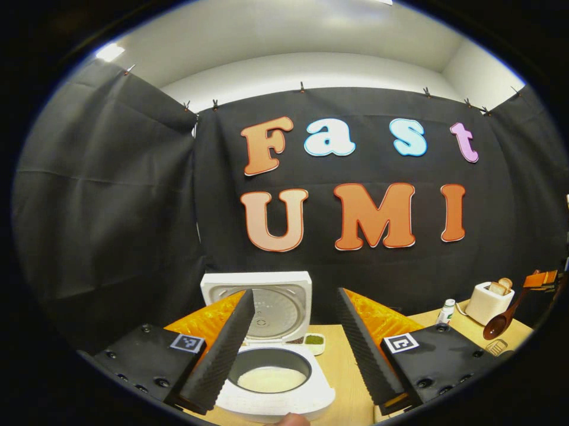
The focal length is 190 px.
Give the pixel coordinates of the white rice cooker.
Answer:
[270, 396]

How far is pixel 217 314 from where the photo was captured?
0.107 m

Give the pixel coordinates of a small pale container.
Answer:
(498, 347)

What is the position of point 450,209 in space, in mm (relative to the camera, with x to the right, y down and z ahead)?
(780, -24, 643)

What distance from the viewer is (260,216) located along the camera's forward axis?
0.896 m

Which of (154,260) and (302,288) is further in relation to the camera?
(154,260)

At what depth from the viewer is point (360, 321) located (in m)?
0.091

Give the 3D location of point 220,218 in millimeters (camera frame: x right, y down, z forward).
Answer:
(-342, 33, 967)

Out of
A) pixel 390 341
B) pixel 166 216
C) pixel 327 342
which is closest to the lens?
pixel 390 341

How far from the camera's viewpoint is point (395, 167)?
719 millimetres

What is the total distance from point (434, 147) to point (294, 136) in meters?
0.721

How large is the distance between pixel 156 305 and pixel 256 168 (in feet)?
2.846

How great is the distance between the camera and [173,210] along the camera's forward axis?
0.813 m

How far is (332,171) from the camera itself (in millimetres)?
794

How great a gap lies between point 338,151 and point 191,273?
3.276 ft

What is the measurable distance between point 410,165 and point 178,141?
3.982 ft

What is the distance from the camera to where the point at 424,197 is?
0.683 meters

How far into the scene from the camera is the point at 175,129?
2.819ft

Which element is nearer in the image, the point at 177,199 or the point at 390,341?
the point at 390,341
